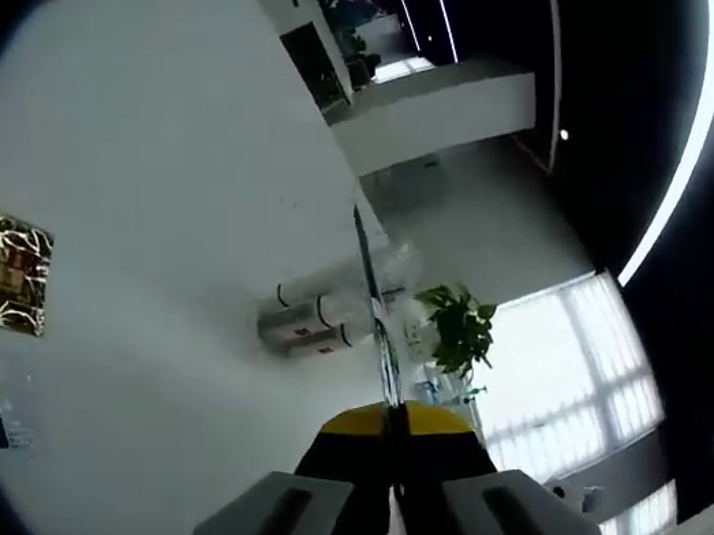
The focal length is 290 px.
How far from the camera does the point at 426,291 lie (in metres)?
1.224

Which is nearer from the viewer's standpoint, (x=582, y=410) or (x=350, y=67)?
(x=582, y=410)

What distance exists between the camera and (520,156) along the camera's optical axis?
3.087 metres

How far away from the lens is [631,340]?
1669 millimetres

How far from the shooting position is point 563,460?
4.926 feet

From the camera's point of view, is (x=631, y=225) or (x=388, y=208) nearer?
(x=631, y=225)

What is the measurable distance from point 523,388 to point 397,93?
290.1 centimetres

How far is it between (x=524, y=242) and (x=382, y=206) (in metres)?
1.683

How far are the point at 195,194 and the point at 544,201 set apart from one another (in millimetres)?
3362

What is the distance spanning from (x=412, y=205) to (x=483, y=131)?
118.3cm

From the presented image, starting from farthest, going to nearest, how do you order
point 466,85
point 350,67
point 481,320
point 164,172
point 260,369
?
point 350,67 > point 466,85 > point 481,320 > point 260,369 > point 164,172

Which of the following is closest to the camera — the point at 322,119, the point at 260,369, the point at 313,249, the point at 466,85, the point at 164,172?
the point at 164,172

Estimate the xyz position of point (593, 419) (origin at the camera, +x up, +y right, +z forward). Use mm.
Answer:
(-1299, 1929, 1548)

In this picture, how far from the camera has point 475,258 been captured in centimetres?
267.1

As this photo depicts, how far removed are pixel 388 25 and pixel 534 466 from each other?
23.183ft

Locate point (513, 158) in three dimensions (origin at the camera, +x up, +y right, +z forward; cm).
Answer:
(140.7, 196.2, 309.8)

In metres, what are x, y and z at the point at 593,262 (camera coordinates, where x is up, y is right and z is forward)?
(0.055, 2.324, 2.159)

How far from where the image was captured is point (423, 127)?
2498mm

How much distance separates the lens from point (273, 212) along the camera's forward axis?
1.353 feet

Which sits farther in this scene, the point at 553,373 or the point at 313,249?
the point at 553,373

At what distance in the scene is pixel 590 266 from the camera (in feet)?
7.077

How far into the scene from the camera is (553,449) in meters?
1.593

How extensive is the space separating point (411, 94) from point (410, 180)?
1292mm
